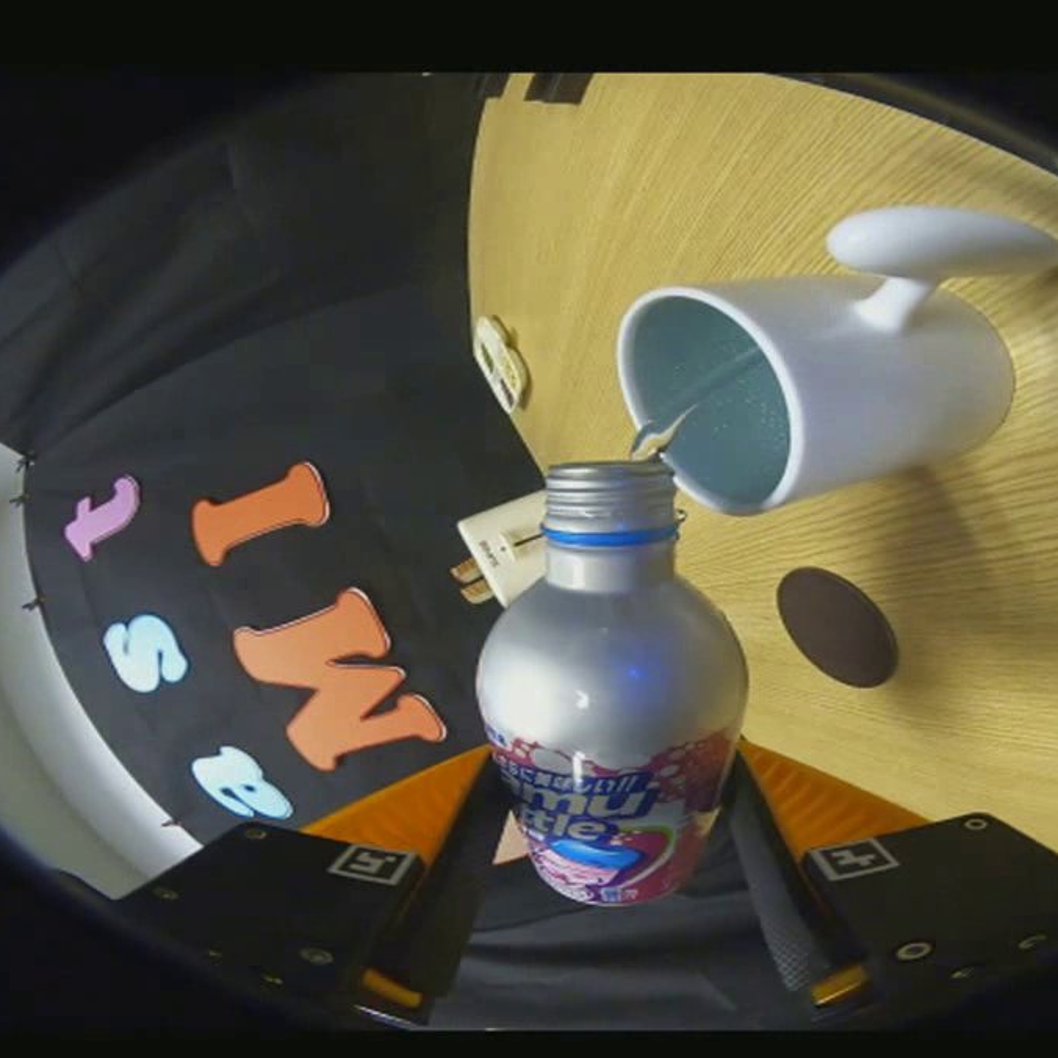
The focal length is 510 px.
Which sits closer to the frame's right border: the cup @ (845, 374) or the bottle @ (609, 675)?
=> The cup.
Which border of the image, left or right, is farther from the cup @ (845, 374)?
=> Left.
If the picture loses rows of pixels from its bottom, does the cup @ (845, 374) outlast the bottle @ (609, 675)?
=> Yes.
